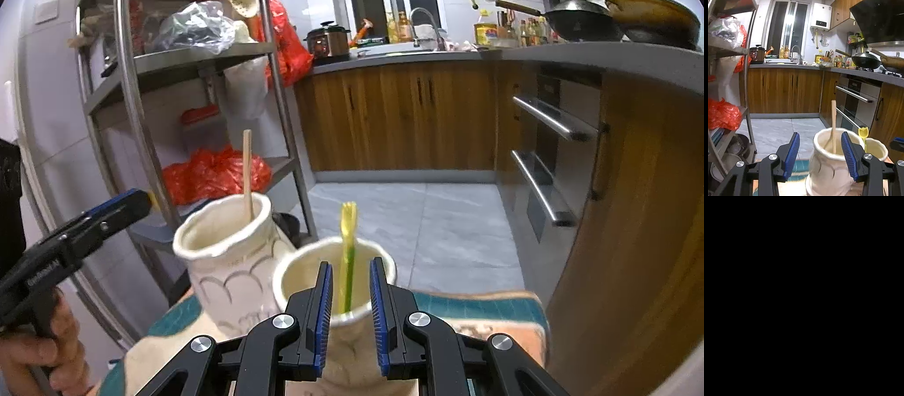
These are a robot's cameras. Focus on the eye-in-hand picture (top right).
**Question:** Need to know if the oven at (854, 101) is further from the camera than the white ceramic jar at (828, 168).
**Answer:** yes

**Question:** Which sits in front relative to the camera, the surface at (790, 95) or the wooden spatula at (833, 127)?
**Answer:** Going with the wooden spatula at (833, 127).

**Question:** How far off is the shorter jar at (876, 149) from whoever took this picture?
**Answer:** Around 20.3 cm.

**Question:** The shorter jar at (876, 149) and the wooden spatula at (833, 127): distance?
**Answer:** About 12.7 cm.

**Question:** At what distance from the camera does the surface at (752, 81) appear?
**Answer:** Its depth is about 143.1 cm.

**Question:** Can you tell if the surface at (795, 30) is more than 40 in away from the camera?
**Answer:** yes

